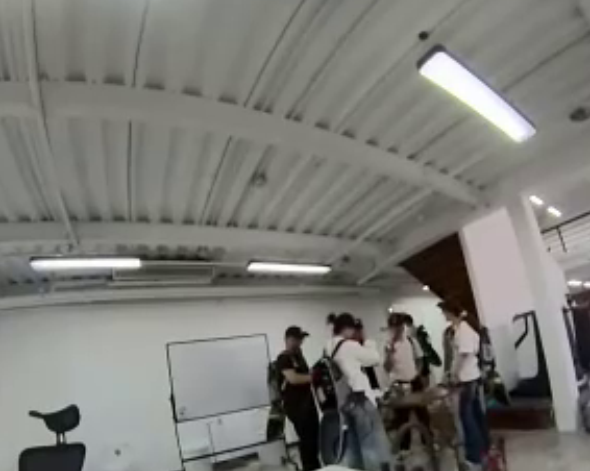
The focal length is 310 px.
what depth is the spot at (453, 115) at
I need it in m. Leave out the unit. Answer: 2.41
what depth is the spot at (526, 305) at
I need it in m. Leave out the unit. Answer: 3.65
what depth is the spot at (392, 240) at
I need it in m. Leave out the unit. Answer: 4.72
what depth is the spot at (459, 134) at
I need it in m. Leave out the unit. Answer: 2.62
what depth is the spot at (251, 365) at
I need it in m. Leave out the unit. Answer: 3.64
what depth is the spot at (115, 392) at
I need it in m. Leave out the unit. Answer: 3.74
